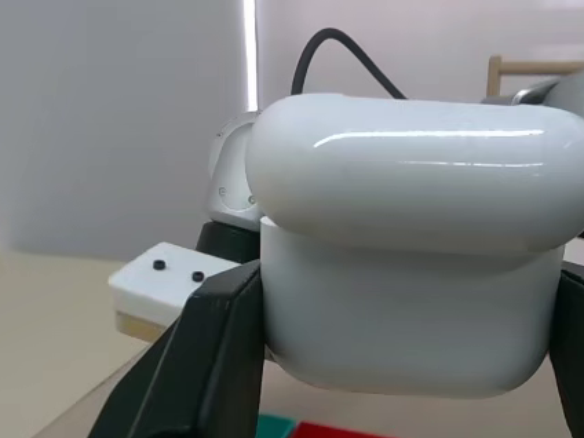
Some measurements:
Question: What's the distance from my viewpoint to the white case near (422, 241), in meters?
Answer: The white case near (422, 241) sits about 0.077 meters away.

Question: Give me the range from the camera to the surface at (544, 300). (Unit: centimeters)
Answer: About 8.2 centimeters.

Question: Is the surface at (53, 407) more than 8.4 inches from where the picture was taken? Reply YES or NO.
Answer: YES

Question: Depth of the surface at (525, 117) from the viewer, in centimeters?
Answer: Around 7.4 centimeters.

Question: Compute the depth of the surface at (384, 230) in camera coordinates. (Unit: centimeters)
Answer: About 7.7 centimeters.

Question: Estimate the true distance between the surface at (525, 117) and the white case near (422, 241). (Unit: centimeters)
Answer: About 2.3 centimeters, straight-line.

